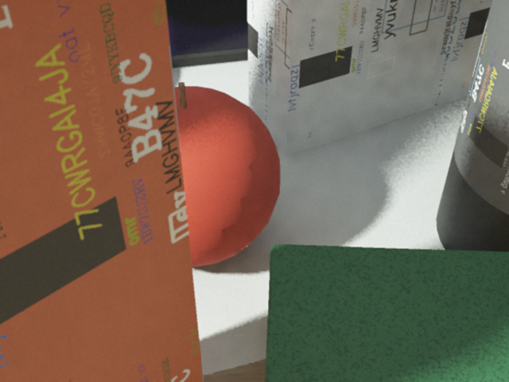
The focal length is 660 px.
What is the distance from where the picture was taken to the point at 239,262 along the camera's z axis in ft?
0.904

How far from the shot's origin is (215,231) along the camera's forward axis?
237 mm

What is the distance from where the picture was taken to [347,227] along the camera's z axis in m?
0.290

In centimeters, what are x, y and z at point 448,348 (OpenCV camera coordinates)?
(5.9, 4.8, 20.1)

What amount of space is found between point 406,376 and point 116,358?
87mm

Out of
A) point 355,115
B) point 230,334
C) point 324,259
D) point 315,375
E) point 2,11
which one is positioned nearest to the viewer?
point 2,11

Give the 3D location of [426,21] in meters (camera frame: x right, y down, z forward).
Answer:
(0.081, -0.080, 0.312)

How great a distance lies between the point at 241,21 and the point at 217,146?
0.198 metres

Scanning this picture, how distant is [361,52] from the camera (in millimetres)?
304

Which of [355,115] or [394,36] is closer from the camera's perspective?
[394,36]

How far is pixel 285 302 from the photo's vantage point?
21.4 cm

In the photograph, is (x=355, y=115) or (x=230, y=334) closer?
(x=230, y=334)

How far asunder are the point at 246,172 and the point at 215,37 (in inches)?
7.09

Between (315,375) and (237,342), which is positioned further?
(237,342)

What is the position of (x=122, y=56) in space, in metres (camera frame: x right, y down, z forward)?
(-0.023, -0.023, 0.113)

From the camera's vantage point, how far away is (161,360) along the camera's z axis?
17.3 centimetres

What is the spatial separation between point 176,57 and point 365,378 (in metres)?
0.241

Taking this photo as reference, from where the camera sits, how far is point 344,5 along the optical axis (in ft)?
0.928

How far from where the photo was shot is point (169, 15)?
41.5 cm

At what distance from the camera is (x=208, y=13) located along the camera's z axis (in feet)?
1.367

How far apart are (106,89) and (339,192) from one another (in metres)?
0.204

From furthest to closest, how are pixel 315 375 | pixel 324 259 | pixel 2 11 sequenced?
pixel 324 259, pixel 315 375, pixel 2 11

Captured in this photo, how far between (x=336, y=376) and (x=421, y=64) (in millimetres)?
188
